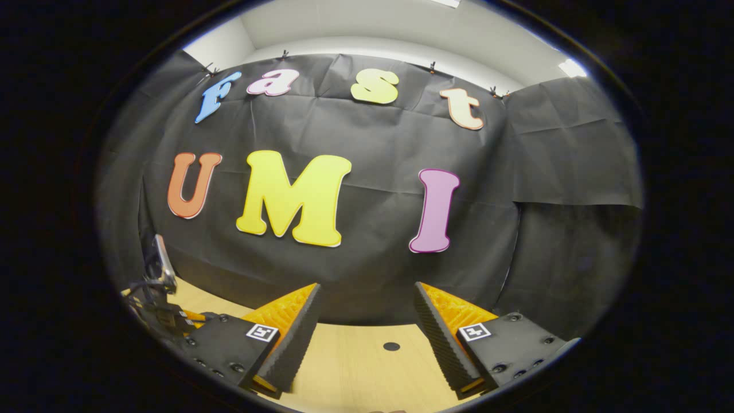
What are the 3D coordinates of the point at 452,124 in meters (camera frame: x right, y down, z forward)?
(0.343, -0.400, 0.612)

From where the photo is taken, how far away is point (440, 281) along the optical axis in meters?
0.588

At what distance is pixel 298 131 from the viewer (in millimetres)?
547

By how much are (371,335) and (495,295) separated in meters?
0.589

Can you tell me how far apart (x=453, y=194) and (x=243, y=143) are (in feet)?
2.529

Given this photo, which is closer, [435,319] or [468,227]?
[435,319]

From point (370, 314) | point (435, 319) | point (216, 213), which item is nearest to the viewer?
point (435, 319)

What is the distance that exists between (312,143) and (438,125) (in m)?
0.482

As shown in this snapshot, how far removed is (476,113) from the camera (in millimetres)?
605

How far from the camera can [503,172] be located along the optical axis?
0.607m

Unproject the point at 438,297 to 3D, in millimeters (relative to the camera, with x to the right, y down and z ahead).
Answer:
(50, 70, 111)

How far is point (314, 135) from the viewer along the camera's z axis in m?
0.554

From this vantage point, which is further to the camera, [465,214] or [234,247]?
[465,214]

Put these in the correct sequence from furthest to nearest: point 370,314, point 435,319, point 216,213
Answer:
point 370,314, point 216,213, point 435,319

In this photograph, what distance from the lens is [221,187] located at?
482 millimetres

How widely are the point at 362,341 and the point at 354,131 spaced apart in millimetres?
806

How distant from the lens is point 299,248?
50.6 centimetres

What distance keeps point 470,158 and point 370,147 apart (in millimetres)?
378

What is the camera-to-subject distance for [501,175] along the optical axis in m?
0.606

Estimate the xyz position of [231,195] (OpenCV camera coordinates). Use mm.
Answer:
(-457, -60, 490)

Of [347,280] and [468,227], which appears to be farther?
[468,227]

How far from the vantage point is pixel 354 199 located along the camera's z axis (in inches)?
21.18

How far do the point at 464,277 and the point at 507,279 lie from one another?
0.891 feet
